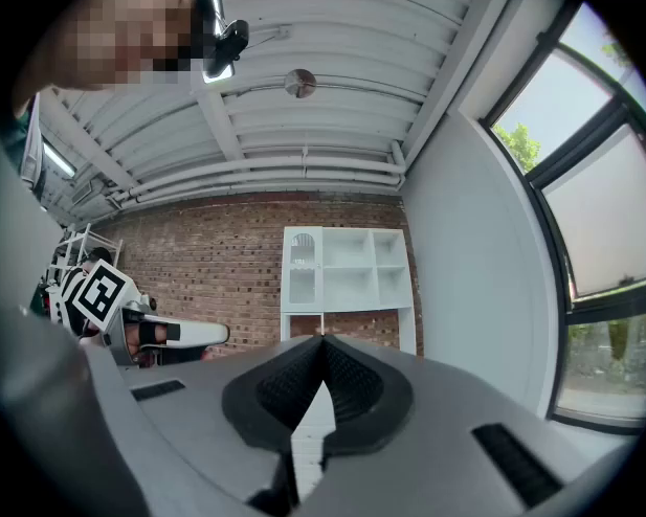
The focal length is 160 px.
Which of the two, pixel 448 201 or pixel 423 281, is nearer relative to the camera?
pixel 448 201

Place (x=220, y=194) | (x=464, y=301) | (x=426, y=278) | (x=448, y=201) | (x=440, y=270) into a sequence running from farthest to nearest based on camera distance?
(x=220, y=194) > (x=426, y=278) > (x=440, y=270) > (x=448, y=201) > (x=464, y=301)

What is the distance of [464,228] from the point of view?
0.879 meters

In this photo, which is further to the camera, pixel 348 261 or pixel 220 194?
pixel 220 194

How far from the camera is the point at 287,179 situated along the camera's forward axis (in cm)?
150.8

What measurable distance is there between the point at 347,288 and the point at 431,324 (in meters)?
0.858

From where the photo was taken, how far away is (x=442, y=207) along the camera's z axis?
42.55 inches

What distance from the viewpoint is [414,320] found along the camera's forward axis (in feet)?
3.401

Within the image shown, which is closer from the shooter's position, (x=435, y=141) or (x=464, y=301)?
(x=464, y=301)

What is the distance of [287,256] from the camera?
1124 millimetres

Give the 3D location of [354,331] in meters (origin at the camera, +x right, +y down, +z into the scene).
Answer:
(0.272, 0.636, 1.289)

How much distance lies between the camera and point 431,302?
122.0cm

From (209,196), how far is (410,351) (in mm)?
2599

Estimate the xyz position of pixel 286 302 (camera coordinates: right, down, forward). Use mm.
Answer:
(-249, 301, 1034)

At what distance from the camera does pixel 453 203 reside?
95.4 cm

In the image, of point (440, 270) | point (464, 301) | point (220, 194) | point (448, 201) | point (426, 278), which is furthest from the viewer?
point (220, 194)

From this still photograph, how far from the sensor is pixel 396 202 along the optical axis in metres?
1.696

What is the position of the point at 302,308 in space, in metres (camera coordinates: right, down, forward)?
(-0.141, 0.334, 1.029)

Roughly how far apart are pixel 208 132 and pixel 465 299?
2752mm

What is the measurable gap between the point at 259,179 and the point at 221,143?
0.523 meters

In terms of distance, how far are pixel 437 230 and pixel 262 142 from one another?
190.3cm

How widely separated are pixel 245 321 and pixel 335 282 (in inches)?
34.38

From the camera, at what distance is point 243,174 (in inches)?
54.01
